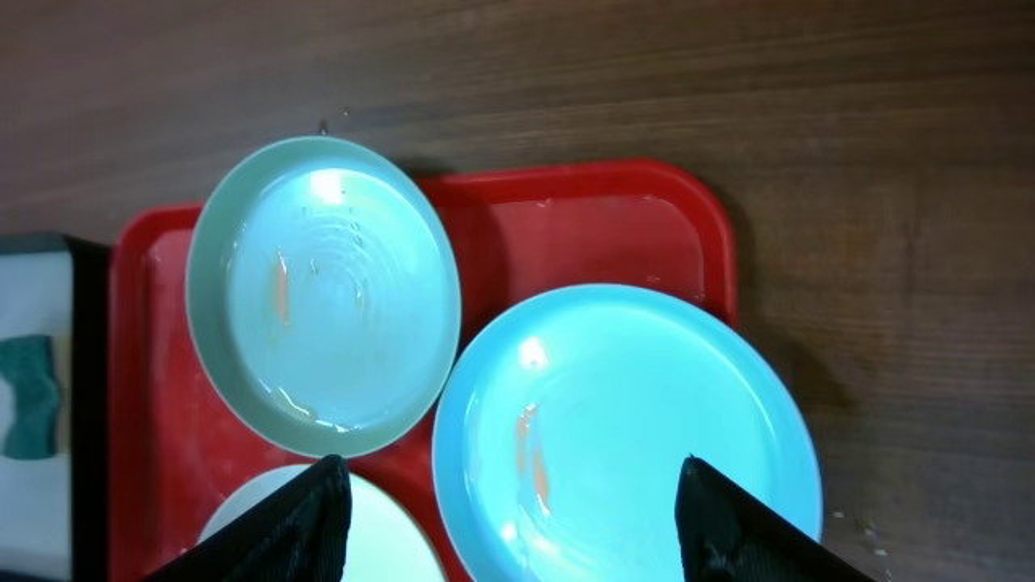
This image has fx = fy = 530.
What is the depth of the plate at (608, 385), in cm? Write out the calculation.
Actual size ≈ 17.7 cm
Edges: (435, 432), (807, 432)
Size in pixels = 807 - 435 = 372 px
Distance from the camera = focal length × actual size / size in pixels = 530 × 17.7 / 372 = 25.2 cm
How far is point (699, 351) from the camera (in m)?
0.249
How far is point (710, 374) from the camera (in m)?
0.249
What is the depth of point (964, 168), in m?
0.236
